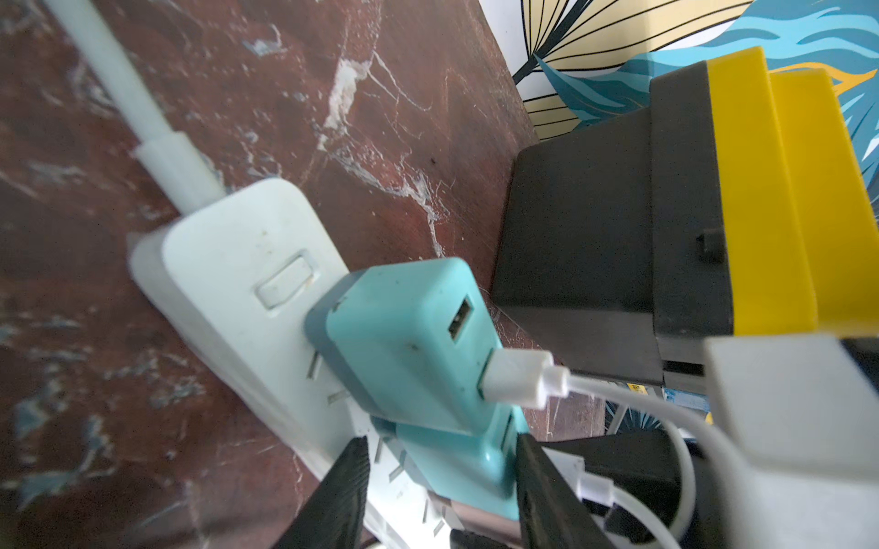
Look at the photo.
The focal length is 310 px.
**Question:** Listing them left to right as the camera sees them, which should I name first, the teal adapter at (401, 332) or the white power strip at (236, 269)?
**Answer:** the white power strip

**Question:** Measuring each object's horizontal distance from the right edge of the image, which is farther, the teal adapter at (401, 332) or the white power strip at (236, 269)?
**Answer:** the white power strip

